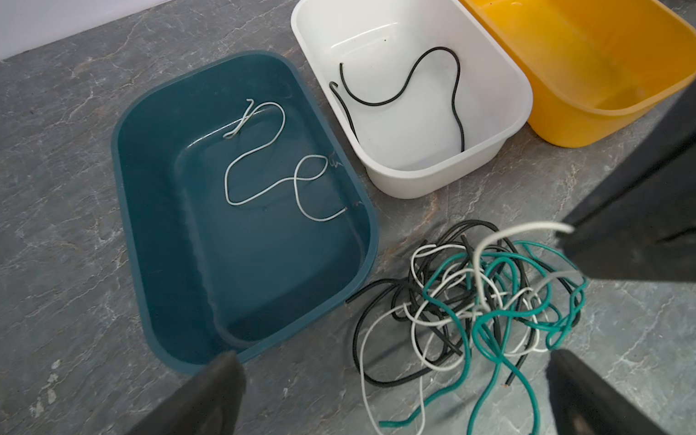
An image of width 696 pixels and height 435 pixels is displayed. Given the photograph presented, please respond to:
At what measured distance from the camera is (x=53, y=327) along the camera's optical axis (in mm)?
305

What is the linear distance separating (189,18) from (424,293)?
464 millimetres

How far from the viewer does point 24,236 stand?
0.344m

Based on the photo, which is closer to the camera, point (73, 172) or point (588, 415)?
point (588, 415)

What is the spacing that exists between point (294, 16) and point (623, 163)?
0.328 meters

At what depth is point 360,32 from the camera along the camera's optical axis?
0.370 m

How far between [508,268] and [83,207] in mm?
408

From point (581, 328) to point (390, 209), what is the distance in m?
0.182

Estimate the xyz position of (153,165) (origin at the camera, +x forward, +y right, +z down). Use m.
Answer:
(0.312, -0.178, -0.047)

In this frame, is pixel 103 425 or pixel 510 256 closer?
pixel 510 256

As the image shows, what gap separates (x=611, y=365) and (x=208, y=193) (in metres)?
0.376

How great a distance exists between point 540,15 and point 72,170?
570mm

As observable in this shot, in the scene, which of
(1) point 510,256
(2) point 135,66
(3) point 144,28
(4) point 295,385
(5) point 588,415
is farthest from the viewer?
(3) point 144,28

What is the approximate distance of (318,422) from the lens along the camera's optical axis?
24.2cm

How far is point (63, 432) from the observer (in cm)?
27.2

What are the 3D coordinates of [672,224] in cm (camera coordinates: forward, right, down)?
(5.8, 7.0, 0.1)

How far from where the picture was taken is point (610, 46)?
1.005 feet

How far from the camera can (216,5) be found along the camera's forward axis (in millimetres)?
445

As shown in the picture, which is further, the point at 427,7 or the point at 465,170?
the point at 427,7

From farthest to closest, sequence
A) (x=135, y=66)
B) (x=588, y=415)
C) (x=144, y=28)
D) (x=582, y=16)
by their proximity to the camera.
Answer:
(x=144, y=28), (x=135, y=66), (x=582, y=16), (x=588, y=415)

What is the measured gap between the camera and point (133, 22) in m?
0.453

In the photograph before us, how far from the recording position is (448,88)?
0.328 meters

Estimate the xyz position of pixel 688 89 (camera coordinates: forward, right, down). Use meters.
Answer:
(0.059, 0.077, -0.027)
